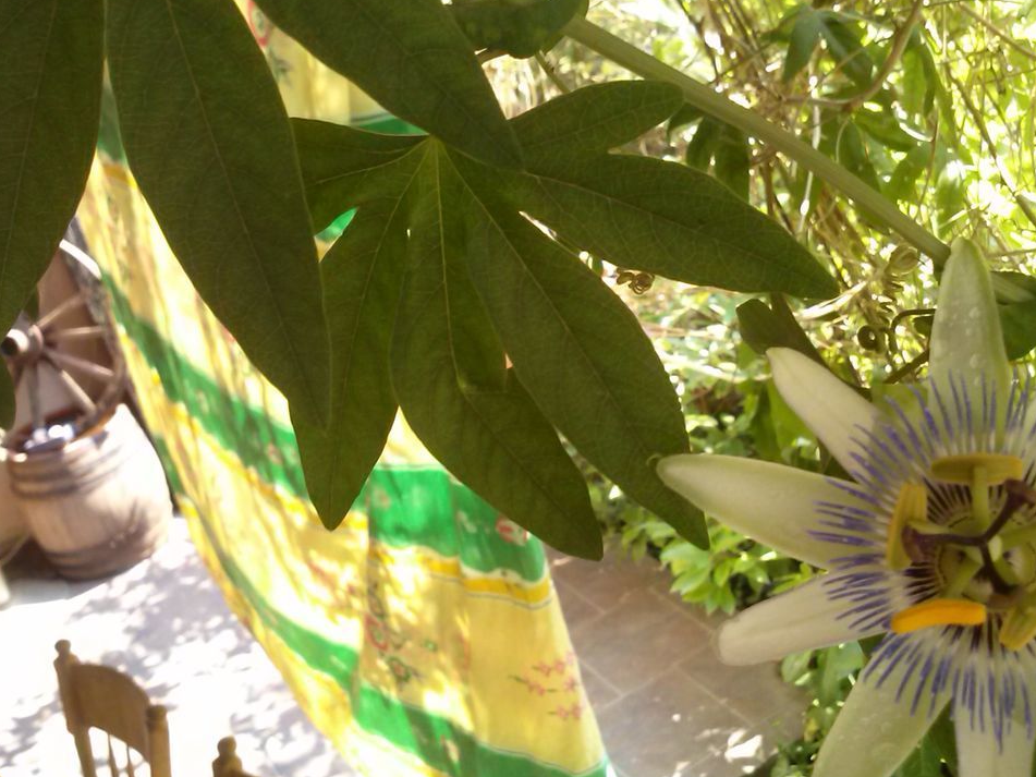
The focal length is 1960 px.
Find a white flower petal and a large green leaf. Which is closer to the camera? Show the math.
White flower petal: pixel (760, 500), depth ≈ 29.3 cm
Large green leaf: pixel (477, 377), depth ≈ 34.2 cm
Compare the depths: 29.3 < 34.2
Answer: white flower petal
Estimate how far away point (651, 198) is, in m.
0.325
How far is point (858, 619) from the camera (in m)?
0.294
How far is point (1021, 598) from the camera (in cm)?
29.1
